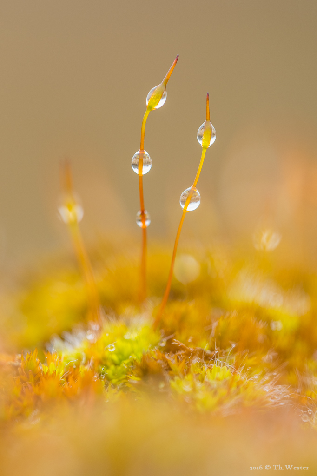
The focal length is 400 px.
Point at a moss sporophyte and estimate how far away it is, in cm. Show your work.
Pixel: (146, 165)
Endpoints: (141, 300), (177, 56)
Size in pixels = √((177 − 141)² + (300 − 56)²) = 247 px
Physical size ≈ 1.5 cm
Distance from the camera = focal length × physical size / size in pixels = 400 × 1.5 / 247 = 2.4 cm
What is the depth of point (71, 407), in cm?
1.9
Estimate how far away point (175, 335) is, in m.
0.024
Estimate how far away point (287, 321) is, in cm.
2.8
